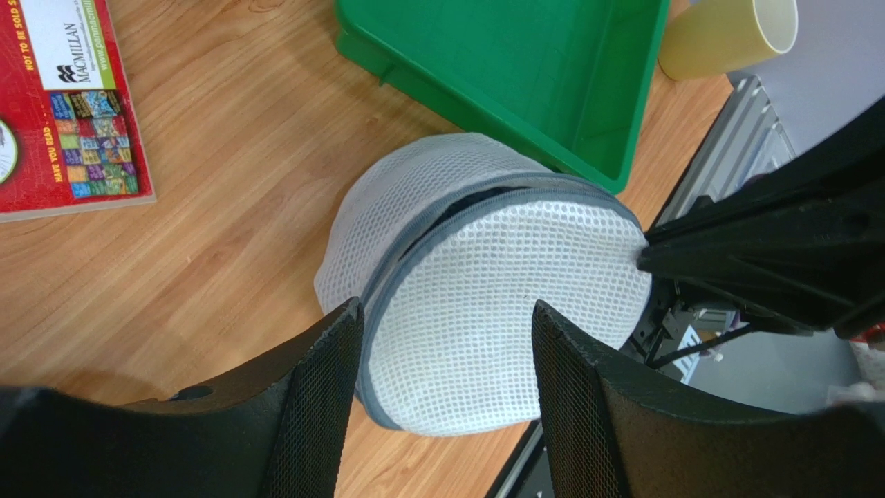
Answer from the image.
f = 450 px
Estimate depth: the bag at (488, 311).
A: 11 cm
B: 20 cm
B
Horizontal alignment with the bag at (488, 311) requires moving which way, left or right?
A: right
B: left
A
